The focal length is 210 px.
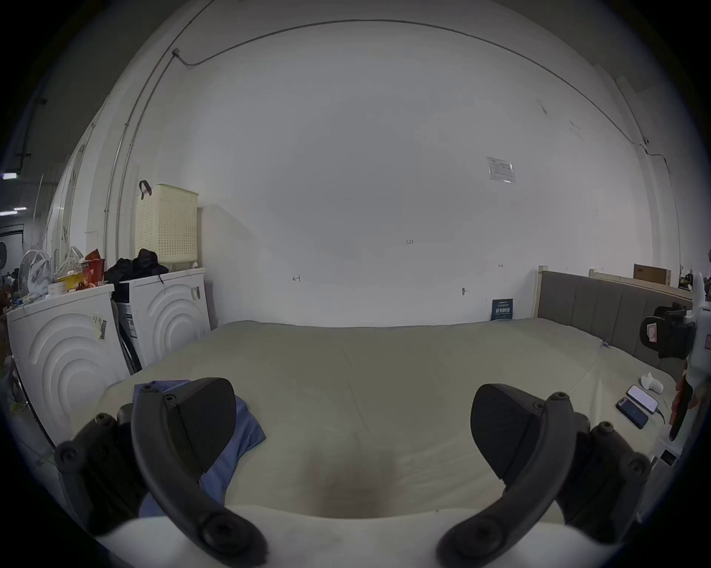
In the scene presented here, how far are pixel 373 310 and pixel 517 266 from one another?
3.269 ft

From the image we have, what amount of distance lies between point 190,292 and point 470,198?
172.6 centimetres

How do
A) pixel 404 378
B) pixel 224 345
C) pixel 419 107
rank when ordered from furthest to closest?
pixel 419 107 → pixel 224 345 → pixel 404 378

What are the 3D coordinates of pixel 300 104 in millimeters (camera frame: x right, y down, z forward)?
(-365, -1203, 1021)

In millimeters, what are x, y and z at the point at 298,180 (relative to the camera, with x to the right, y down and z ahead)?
(-338, -615, 1105)

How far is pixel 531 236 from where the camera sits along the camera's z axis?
3.532 ft

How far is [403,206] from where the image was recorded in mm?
1104

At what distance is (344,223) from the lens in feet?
3.711

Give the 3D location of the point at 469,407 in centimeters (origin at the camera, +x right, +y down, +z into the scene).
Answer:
(29.8, 32.2, 43.8)

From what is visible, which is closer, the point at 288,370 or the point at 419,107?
the point at 288,370

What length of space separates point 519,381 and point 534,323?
0.740 m

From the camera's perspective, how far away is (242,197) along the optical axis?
1131mm

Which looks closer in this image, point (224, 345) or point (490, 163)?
point (224, 345)

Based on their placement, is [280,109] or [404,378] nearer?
[404,378]

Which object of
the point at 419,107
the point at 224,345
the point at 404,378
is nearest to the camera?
the point at 404,378

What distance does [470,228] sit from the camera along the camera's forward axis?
110.1cm

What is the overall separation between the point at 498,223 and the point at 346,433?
1352mm

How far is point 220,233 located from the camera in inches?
45.96

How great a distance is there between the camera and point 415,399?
506 millimetres

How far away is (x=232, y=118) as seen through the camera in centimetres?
103.9

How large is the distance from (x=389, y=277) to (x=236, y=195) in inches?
43.10

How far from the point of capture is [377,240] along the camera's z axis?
3.726 ft

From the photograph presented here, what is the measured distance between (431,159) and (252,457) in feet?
4.877
